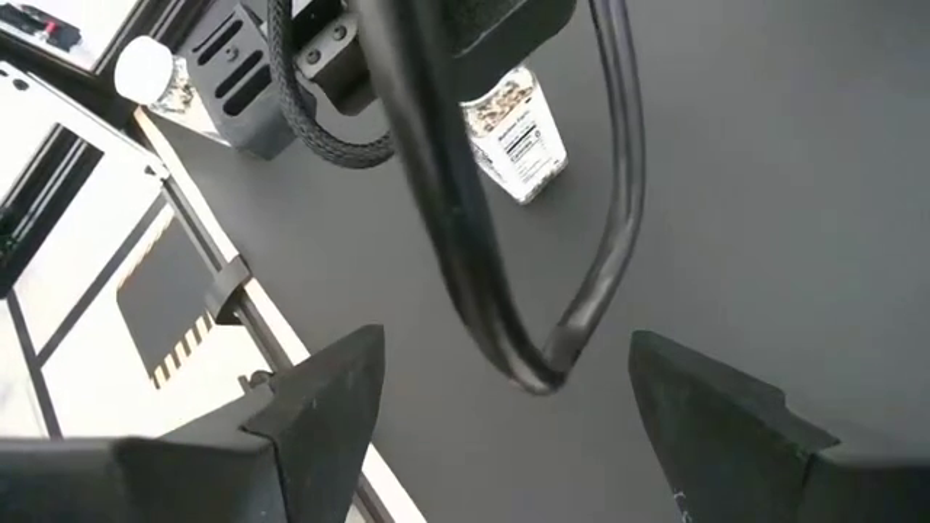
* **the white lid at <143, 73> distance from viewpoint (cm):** 32.8
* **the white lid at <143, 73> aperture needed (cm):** 4.0
